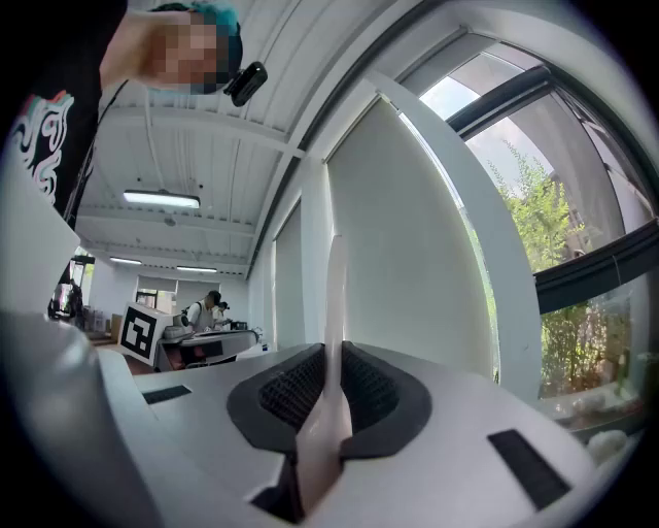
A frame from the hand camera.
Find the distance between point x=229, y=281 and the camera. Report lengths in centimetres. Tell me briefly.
Point x=229, y=281 lies at roughly 427.0 centimetres from the camera.

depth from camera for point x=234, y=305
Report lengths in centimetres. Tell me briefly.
Point x=234, y=305 sits 413.9 centimetres from the camera.

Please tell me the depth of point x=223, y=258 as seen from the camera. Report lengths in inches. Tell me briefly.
The distance between the lens and point x=223, y=258 is 152.6 inches.

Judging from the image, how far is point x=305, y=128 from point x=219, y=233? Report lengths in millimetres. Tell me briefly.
The estimated distance from point x=219, y=233 to point x=305, y=128 is 2865 millimetres.

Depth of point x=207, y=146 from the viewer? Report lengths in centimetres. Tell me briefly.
Point x=207, y=146 appears at a camera distance of 130.9 centimetres.

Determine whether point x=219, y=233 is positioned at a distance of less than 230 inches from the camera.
yes

